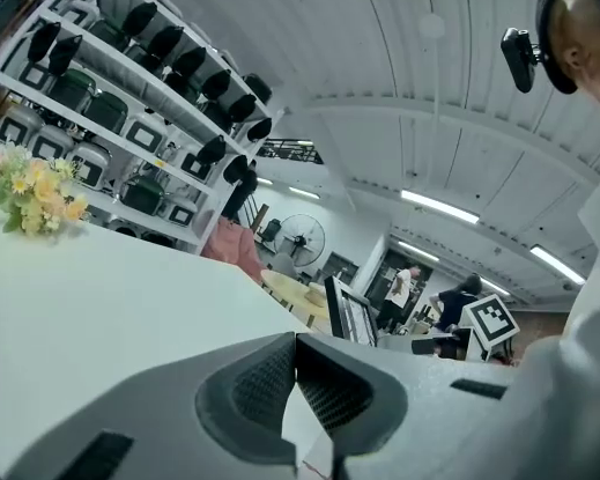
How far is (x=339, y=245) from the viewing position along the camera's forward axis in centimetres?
452.2

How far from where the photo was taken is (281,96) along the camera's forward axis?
181.8cm

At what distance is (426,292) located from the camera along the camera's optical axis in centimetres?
432.6

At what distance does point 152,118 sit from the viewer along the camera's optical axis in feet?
2.724

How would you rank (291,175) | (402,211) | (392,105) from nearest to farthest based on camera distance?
1. (392,105)
2. (402,211)
3. (291,175)

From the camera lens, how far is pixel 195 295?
33.7 centimetres

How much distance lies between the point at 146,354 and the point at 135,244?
0.352 meters

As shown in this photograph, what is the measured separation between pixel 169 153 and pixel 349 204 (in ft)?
13.989

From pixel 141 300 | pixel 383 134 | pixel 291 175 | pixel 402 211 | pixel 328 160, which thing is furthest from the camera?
pixel 291 175

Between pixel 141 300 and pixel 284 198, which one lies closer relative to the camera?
pixel 141 300

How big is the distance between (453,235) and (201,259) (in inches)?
178.94

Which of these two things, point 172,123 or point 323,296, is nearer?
point 323,296

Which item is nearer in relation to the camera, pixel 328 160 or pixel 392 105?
pixel 392 105

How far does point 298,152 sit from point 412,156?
370.3 cm

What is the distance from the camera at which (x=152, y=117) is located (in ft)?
2.725

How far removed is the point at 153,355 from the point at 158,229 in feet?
4.169

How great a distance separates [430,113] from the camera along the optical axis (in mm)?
1260

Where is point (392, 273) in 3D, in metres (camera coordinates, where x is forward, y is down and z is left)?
(5.136, 1.040, -2.940)

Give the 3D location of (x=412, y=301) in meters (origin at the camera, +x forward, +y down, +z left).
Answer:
(4.427, 1.742, -3.272)

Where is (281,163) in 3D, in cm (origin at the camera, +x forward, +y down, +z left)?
(492.4, -226.2, 53.1)

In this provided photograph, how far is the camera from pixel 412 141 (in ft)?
6.357

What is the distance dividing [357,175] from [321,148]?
1.119 metres

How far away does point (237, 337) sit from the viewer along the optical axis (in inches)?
11.30
